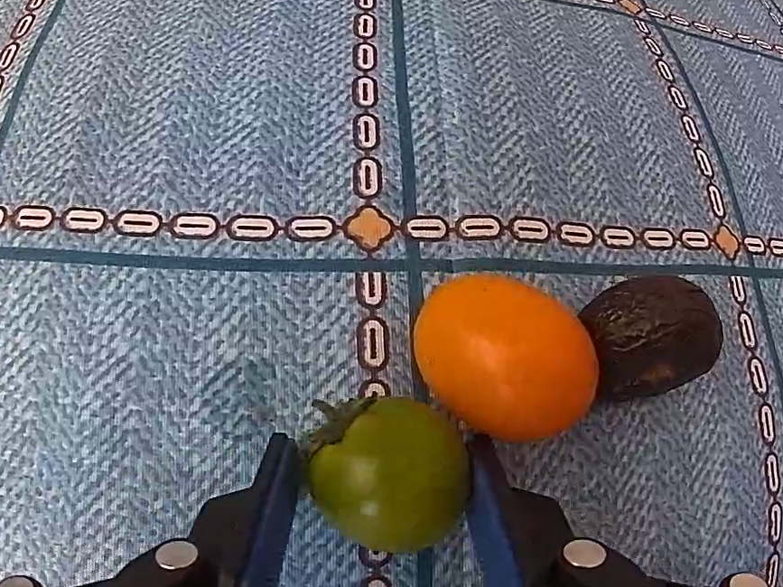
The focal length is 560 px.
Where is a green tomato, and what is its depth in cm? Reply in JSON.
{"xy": [391, 474], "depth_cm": 10.2}
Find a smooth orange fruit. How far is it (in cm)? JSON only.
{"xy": [506, 357], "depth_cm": 11.1}
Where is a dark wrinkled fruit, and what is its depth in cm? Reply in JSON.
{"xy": [654, 338], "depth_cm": 11.8}
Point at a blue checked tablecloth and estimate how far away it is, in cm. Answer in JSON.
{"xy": [166, 99], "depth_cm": 15.5}
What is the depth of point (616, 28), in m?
0.202
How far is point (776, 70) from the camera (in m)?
0.216
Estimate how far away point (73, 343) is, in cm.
12.6
